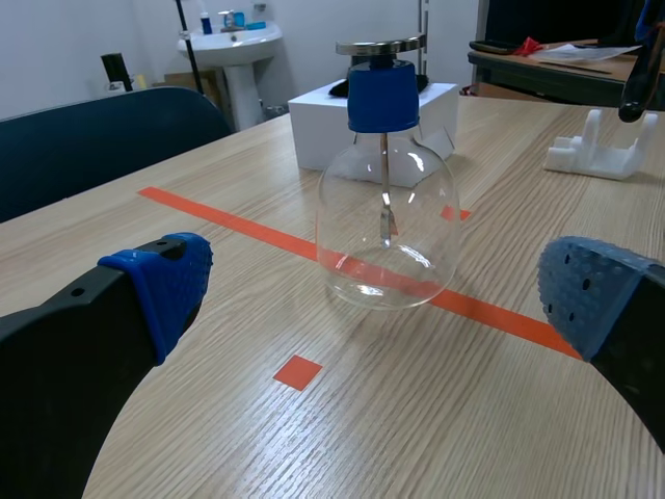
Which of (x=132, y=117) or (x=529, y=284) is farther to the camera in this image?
(x=132, y=117)

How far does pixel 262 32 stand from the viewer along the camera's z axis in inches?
85.75

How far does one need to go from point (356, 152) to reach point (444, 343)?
120 mm

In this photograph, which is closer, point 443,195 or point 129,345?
point 129,345

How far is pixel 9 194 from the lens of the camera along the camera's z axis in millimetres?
462

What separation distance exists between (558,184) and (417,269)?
0.250 m

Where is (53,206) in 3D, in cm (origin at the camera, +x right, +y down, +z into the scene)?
(-30.6, -5.5, 43.9)

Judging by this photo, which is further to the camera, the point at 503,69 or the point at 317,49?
the point at 317,49

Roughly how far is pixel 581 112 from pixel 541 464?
586mm

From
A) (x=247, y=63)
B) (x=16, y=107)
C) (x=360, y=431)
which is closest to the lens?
(x=360, y=431)

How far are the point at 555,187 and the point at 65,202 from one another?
51.2 centimetres

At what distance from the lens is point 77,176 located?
51.5cm

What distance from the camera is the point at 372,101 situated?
21.3 centimetres

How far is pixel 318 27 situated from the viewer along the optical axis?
2.128 meters

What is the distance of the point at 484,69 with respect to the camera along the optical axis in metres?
1.027

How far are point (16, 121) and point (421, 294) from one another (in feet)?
1.752

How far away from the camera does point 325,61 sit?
2.210 m

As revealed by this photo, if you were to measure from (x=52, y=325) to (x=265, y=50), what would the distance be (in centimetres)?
237.3

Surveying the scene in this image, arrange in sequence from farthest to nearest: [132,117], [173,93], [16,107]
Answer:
[16,107] → [173,93] → [132,117]

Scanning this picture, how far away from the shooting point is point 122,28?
6.368 ft

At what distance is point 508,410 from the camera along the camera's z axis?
19.5 cm

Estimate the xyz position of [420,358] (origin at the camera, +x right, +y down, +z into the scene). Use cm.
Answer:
(4.7, 5.6, 22.7)

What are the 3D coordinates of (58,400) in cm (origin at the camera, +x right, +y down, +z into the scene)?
(-4.5, 2.3, 6.5)
